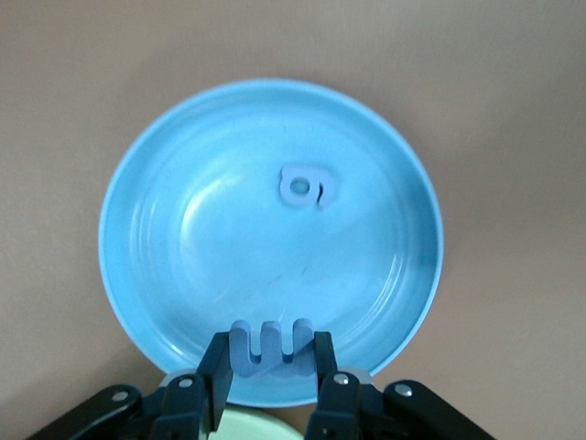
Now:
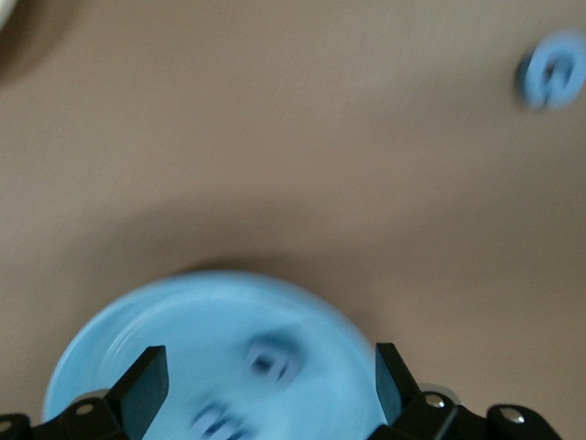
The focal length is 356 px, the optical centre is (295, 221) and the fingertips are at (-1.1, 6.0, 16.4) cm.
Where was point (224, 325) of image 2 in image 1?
[254, 157]
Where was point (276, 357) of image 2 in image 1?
[310, 178]
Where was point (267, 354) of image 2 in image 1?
[301, 177]
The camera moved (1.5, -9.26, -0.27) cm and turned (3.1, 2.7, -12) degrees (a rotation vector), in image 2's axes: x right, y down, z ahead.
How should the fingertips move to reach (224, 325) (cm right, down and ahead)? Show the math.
In image 1: (254, 157)
Lens distortion: small
With the camera's turn undone = (254, 157) rotated by (-3.1, -2.7, 12) degrees = (250, 167)
Parallax in y = 167 - 325 = -158 px
Pixels from centre = 167 - 221 = -54 px
Depth = (focal length × move down - pixels from centre × move ahead) / parallax = (356 × (-9.26) - (-54) × (-0.27)) / (-158) = (-3296.56 - 14.58) / (-158) = -3311.14 / (-158) = 21.0 cm
Right of the camera = (x - centre x) × depth / focal length = (224 - 295) × 21.0 / 356 = -4.2 cm
Down from the camera = (y - centre y) × depth / focal length = (325 - 221) × 21.0 / 356 = 6.1 cm
From the fingertips = (right, down, depth) - fingertips = (-4.2, 6.1, 21.0) - (-1.1, 6.0, 16.4) = (-3.1, 0.1, 4.6) cm
Would the fingertips close on that exact spot? no
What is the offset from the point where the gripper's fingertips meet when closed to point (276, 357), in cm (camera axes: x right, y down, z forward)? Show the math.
In image 1: (310, 178)
Lens distortion: small
With the camera's turn undone = (310, 178) rotated by (-3.1, -2.7, 12) degrees = (300, 200)
Parallax in y = 200 - 357 = -157 px
Pixels from centre = 200 - 221 = -21 px
Depth = (focal length × move down - pixels from centre × move ahead) / parallax = (356 × (-9.26) - (-21) × (-0.27)) / (-157) = (-3296.56 - 5.67) / (-157) = -3302.23 / (-157) = 21.0 cm
Right of the camera = (x - centre x) × depth / focal length = (276 - 295) × 21.0 / 356 = -1.1 cm
Down from the camera = (y - centre y) × depth / focal length = (357 - 221) × 21.0 / 356 = 8.0 cm
From the fingertips = (right, down, depth) - fingertips = (-1.1, 8.0, 21.0) - (-1.1, 6.0, 16.4) = (0.0, 2.0, 4.6) cm
Would the fingertips close on that exact spot? no
